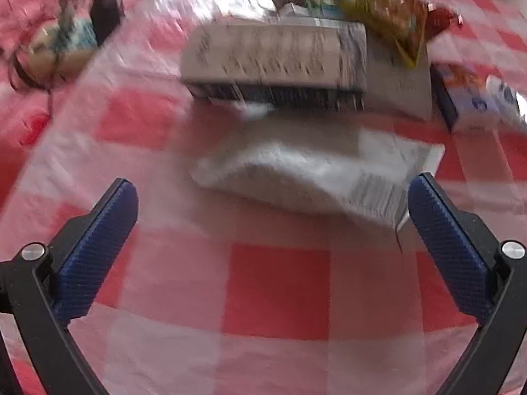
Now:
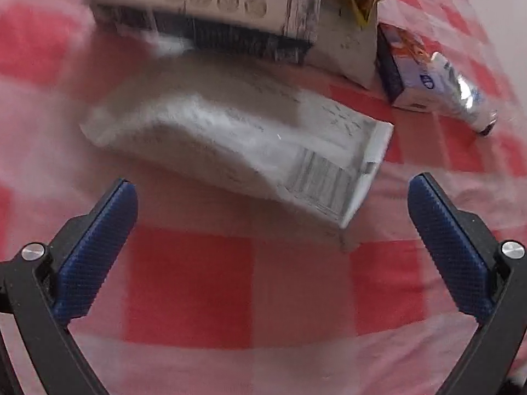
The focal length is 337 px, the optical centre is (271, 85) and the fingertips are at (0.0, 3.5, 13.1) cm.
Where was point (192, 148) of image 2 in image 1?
[276, 181]
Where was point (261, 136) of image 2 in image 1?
[328, 166]
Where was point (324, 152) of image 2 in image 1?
[380, 173]
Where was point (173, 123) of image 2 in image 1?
[260, 164]
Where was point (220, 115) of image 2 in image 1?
[296, 154]
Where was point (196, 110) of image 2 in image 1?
[278, 153]
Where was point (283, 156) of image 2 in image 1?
[346, 179]
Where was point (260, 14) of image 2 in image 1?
[319, 74]
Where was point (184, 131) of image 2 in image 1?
[269, 169]
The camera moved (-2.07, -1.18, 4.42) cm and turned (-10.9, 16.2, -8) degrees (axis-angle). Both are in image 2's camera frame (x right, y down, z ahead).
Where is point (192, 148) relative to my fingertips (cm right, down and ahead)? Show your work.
Match in image 1: (276, 181)
Lens distortion: small
With the camera's turn undone = (276, 181) rotated by (10.9, -16.2, 8) degrees = (171, 110)
Shift in y = 110 - 148 = -38 px
Pixels from centre = 110 - 85 = 25 px
Depth = (focal length * move down - pixels from centre * move ahead) / shift = (337 * (-1.18) - 25 * 4.42) / (-38) = (-397.66 - 110.5) / (-38) = -508.16 / (-38) = 13.4 cm
Right of the camera ≈ -3.3 cm
Down from the camera ≈ 2.6 cm
From the fingertips = (right, down, depth) - fingertips = (-3.3, 2.6, 13.4) - (0.0, 3.5, 13.1) = (-3.3, -0.9, 0.3) cm
Between the fingers? maybe
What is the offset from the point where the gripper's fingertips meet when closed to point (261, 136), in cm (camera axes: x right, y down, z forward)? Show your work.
Match in image 1: (328, 166)
Lens distortion: small
With the camera's turn undone = (328, 166) rotated by (10.9, -16.2, 8) degrees = (225, 100)
Shift in x = 225 - 261 = -36 px
Pixels from centre = 225 - 271 = -46 px
Depth = (focal length * move right - pixels from centre * move ahead) / shift = (337 * (-2.07) - (-46) * 4.42) / (-36) = (-697.59 - (-203.32)) / (-36) = -494.27 / (-36) = 13.7 cm
Right of the camera = (x - centre x) * depth / focal length = (261 - 271) * 13.7 / 337 = -0.4 cm
Down from the camera = (y - centre y) * depth / focal length = (136 - 85) * 13.7 / 337 = 2.1 cm
From the fingertips = (right, down, depth) - fingertips = (-0.4, 2.1, 13.7) - (0.0, 3.5, 13.1) = (-0.4, -1.4, 0.6) cm
Between the fingers? maybe
